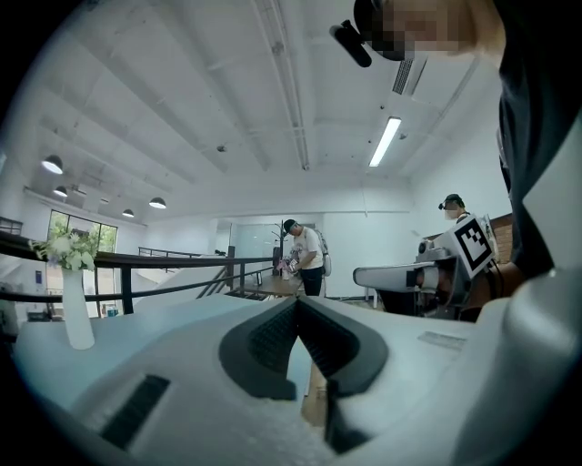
[request] Is the point at (258, 244) more in the foreground than the point at (323, 204)?
[reply] No.
[request] Checking: how far is the point at (284, 279) from the point at (175, 267) in cm? No need to be exact.
[reply] 139 centimetres.
[request] Out of the point at (245, 231) and the point at (284, 279), which is closer in?
[reply] The point at (284, 279).
